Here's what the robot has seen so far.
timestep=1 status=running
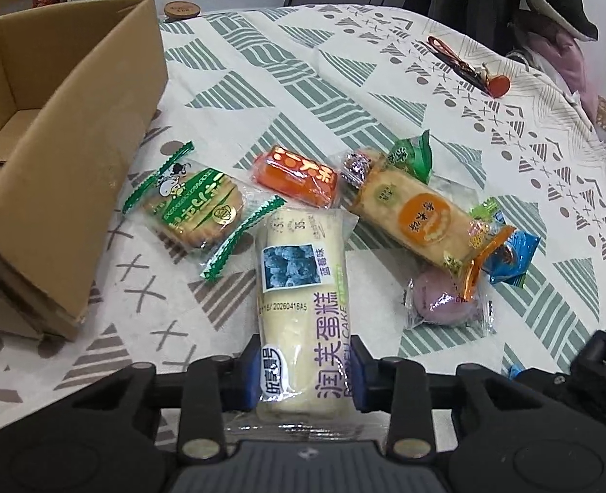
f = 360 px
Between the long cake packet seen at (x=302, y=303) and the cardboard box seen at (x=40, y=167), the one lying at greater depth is the long cake packet.
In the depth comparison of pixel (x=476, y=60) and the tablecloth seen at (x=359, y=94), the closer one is the tablecloth seen at (x=359, y=94).
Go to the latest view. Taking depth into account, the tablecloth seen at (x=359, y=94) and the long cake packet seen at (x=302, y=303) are 10.4 inches apart.
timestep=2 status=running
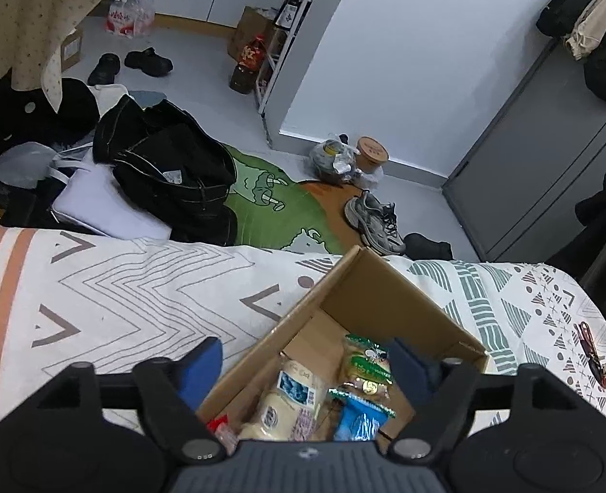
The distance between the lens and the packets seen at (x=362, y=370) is 11.7 inches.
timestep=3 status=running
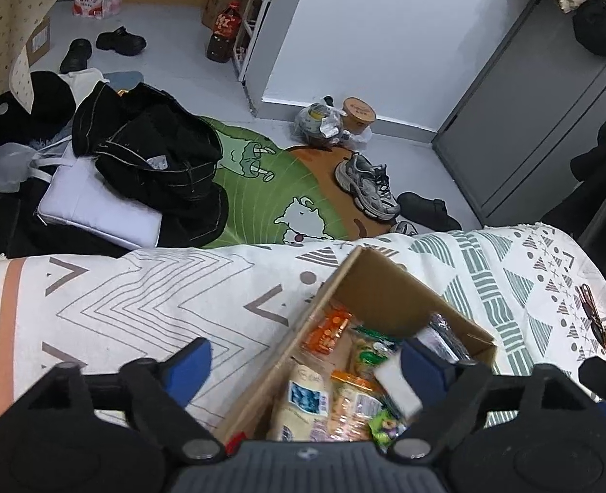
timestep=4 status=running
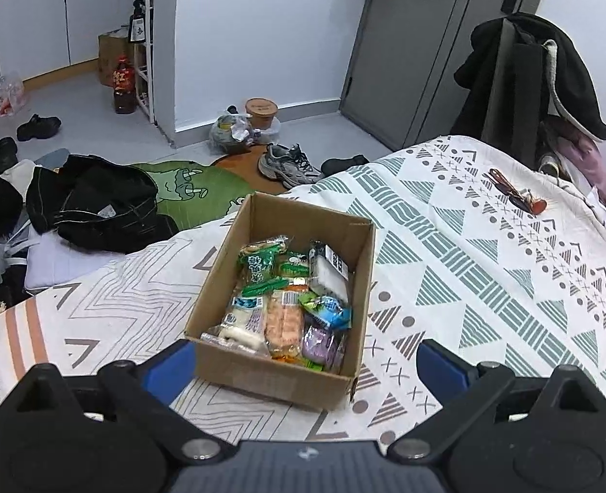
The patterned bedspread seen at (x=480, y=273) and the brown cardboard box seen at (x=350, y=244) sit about 9.2 inches from each other.
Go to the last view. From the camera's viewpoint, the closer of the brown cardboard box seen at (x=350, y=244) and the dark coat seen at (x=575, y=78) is the brown cardboard box.
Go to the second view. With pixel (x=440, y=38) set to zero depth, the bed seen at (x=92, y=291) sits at -32.2 inches.
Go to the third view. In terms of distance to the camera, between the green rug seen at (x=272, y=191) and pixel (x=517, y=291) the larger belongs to the green rug seen at (x=272, y=191).
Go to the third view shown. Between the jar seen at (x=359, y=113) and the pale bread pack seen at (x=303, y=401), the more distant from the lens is the jar.
